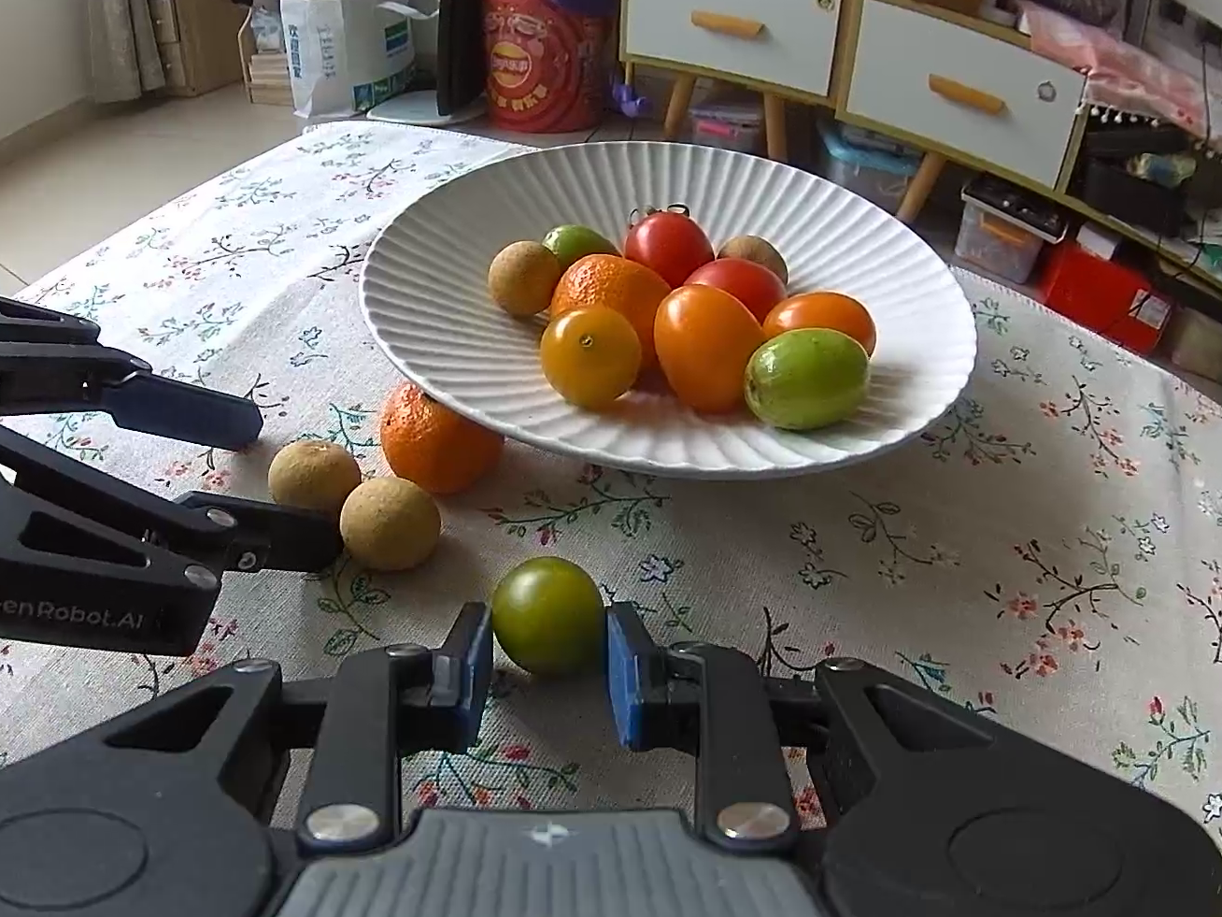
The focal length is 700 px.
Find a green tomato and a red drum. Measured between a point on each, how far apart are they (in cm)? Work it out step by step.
Green tomato: pixel (549, 616), depth: about 13.4 cm
Red drum: pixel (542, 56), depth: about 118.5 cm
Gap across the image: about 80.3 cm
Depth gap = 118.5 - 13.4 = 105.1 cm
Distance = sqrt(gap across the image^2 + depth gap^2) = sqrt(80.3^2 + 105.1^2) = 132.3 cm
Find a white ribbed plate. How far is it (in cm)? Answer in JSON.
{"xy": [450, 327], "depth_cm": 21.8}
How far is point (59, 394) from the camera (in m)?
0.162
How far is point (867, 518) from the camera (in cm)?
20.0
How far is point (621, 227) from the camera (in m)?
0.283
